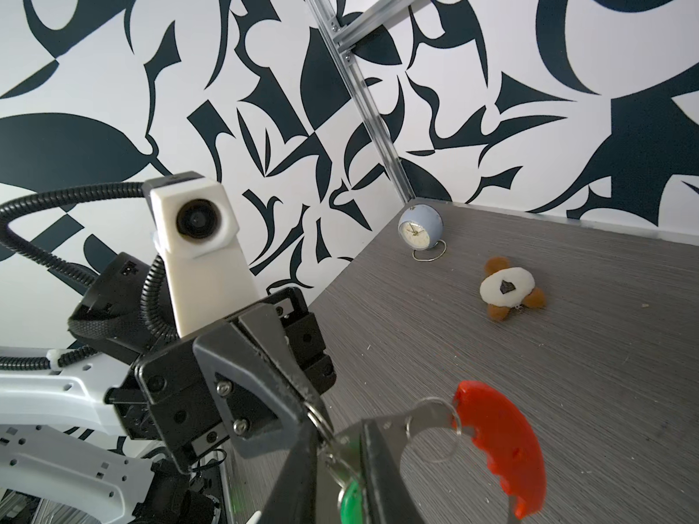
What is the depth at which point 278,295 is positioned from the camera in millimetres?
182

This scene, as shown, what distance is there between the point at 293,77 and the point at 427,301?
0.55 metres

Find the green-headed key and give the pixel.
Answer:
(350, 499)

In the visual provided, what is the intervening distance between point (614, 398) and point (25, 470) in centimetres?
65.2

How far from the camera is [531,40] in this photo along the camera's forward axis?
0.42 metres

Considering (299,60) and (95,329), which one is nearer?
(95,329)

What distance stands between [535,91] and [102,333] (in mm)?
598

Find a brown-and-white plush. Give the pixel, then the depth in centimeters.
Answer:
[508,287], 44.9 centimeters

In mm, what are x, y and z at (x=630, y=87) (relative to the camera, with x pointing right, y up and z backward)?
(347, 202, -378)

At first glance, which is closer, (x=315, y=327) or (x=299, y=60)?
(x=315, y=327)

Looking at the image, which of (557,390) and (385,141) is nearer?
(557,390)

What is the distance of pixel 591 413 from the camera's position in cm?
33.1

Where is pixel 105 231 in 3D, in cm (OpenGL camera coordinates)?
(-48.0, 5.7, -56.2)

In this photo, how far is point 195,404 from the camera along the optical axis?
14.1 cm

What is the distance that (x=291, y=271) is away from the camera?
0.78 metres

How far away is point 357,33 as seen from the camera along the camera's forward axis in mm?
611

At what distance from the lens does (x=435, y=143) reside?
0.68 meters

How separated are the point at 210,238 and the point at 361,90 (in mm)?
703

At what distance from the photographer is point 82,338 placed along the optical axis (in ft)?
0.64
